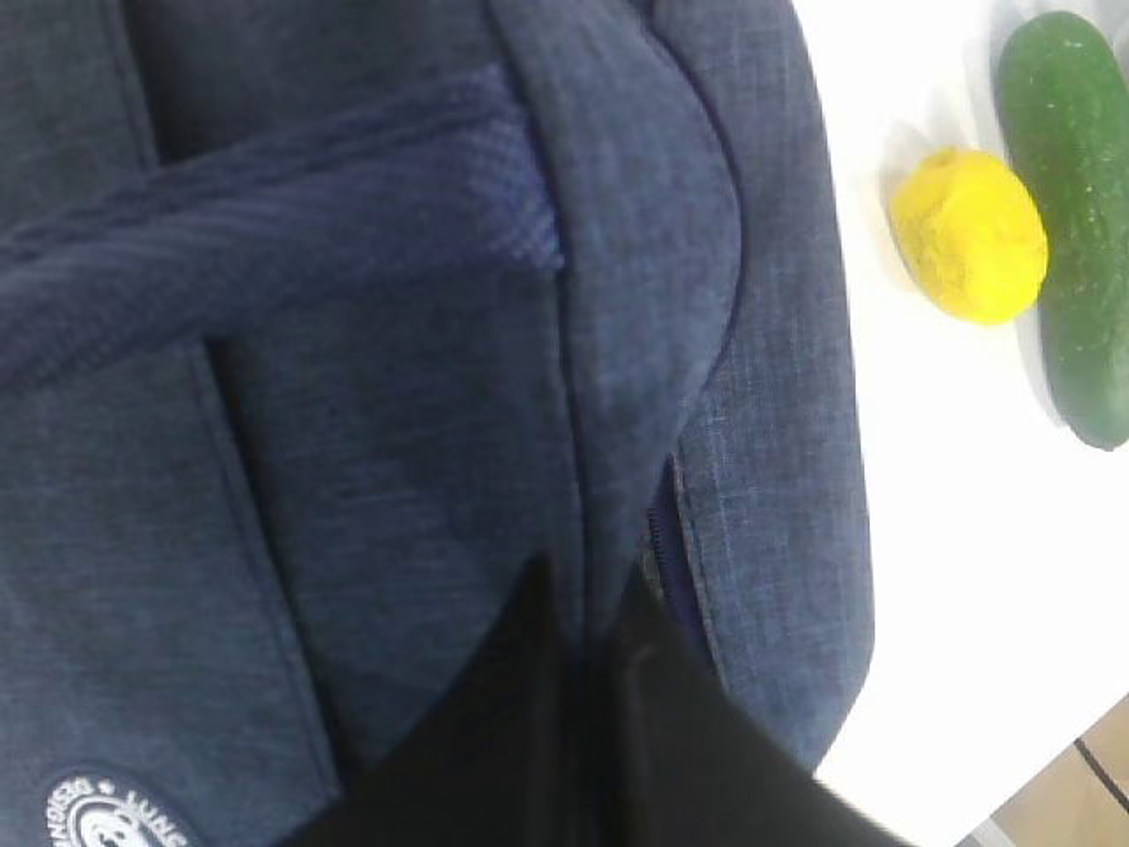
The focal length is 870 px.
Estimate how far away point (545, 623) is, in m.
0.097
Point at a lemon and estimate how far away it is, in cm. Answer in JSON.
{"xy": [969, 235], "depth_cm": 30.2}
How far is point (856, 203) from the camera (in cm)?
32.9
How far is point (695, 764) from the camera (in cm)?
7.2
